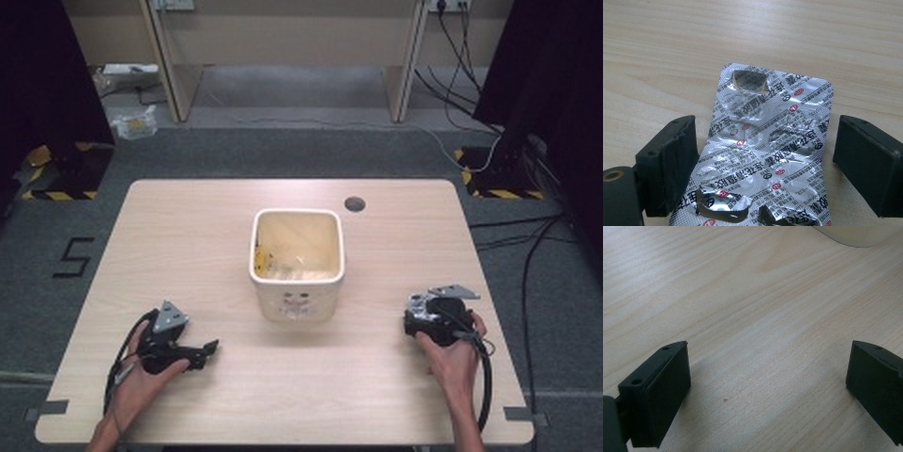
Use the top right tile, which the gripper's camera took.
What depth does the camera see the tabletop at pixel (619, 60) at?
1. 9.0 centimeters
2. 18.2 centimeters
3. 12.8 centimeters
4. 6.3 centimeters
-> 3
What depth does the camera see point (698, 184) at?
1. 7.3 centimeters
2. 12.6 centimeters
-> 1
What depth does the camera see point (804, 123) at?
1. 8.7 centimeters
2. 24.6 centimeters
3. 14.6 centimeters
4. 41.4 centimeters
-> 1
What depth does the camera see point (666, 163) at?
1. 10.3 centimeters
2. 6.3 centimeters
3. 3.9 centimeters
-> 2
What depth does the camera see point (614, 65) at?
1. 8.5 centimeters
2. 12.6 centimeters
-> 2
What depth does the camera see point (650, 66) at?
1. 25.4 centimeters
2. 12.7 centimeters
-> 2
